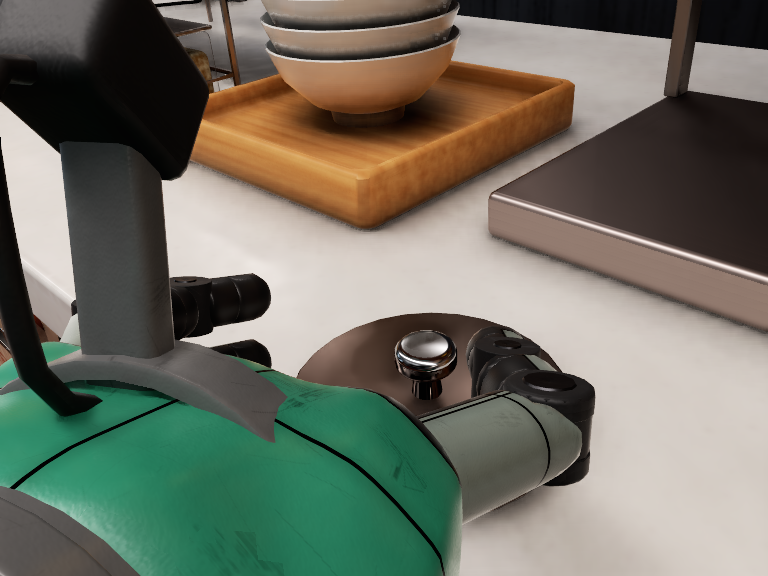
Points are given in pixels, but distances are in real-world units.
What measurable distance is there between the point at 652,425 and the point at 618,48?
643mm

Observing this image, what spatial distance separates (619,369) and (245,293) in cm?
18.4

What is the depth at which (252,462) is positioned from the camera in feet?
0.287

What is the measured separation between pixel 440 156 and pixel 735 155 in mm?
189

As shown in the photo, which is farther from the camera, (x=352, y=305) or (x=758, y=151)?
(x=758, y=151)

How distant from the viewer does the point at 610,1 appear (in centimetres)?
206.5

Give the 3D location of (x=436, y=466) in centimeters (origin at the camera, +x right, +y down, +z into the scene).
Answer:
(0.8, 2.8, 10.8)

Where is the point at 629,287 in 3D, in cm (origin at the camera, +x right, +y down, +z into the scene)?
(13.3, 0.0, 37.8)

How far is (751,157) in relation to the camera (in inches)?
17.40

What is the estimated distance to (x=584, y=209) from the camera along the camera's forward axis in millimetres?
394

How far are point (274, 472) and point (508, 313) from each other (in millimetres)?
287

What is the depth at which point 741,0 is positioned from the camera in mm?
1819

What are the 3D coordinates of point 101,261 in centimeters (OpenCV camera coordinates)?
(-3.9, -0.4, 9.5)

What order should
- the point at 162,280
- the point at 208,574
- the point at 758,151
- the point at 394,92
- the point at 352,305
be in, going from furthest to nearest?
1. the point at 394,92
2. the point at 758,151
3. the point at 352,305
4. the point at 162,280
5. the point at 208,574

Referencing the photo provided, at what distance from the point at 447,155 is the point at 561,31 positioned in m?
0.520

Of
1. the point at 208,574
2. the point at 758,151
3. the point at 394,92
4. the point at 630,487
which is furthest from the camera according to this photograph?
the point at 394,92

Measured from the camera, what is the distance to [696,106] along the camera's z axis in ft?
1.743

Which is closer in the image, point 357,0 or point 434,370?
point 434,370

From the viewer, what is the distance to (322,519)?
87 millimetres

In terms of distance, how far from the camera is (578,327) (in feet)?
1.147

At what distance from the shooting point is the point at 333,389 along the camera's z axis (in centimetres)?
11.1

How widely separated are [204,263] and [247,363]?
0.331 metres

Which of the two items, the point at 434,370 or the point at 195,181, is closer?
the point at 434,370
